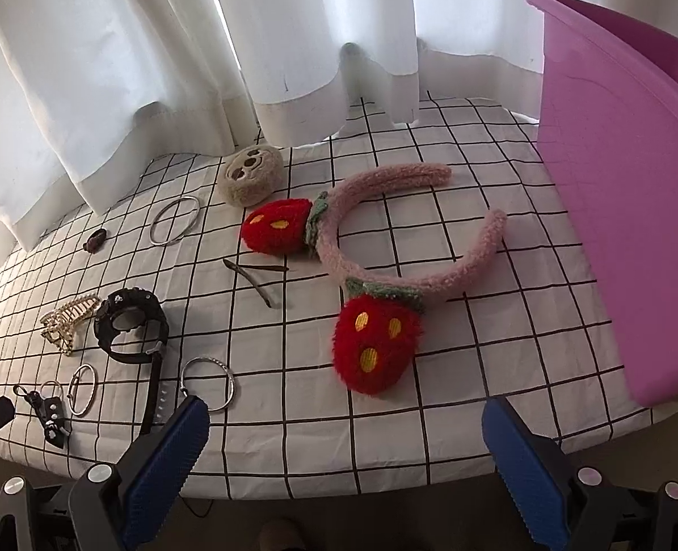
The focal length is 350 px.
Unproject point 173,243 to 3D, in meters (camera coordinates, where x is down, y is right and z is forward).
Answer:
(-0.038, -0.178, 0.348)

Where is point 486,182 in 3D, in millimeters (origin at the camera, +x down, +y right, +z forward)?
(-94, 144, 315)

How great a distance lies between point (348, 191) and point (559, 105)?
21.4cm

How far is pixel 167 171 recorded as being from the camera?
1.430 ft

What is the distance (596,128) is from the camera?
0.612ft

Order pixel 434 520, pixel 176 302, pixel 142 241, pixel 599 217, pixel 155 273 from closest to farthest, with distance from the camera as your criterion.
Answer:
pixel 599 217, pixel 176 302, pixel 155 273, pixel 142 241, pixel 434 520

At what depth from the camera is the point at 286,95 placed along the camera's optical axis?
1.088ft

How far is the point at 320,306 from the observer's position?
271mm

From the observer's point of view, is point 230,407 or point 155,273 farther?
point 155,273

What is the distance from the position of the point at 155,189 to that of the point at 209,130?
0.107 m

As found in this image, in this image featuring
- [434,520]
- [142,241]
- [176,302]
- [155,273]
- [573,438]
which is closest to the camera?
[573,438]

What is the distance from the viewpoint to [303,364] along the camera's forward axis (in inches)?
9.71

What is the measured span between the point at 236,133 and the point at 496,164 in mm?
309

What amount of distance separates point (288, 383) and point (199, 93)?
1.128 feet

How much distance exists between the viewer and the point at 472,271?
239 millimetres

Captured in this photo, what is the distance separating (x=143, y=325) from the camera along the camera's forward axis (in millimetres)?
292

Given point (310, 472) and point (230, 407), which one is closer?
point (310, 472)

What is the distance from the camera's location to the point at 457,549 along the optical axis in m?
0.663

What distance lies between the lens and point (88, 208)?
0.448 meters

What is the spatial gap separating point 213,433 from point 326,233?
175 mm

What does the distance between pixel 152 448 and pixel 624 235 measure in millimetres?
277

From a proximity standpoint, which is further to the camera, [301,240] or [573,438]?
[301,240]

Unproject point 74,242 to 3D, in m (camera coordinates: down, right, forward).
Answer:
(-0.061, -0.391, 0.408)
